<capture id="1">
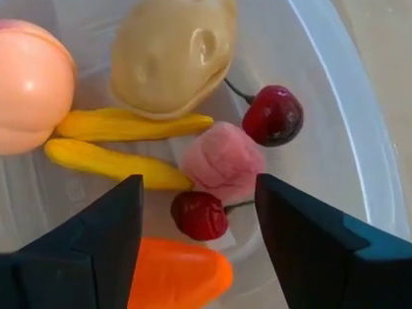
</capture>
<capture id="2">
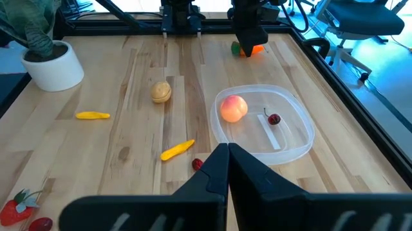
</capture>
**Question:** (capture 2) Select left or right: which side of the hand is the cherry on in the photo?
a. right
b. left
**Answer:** a.

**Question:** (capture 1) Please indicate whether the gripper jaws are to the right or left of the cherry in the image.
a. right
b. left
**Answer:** b.

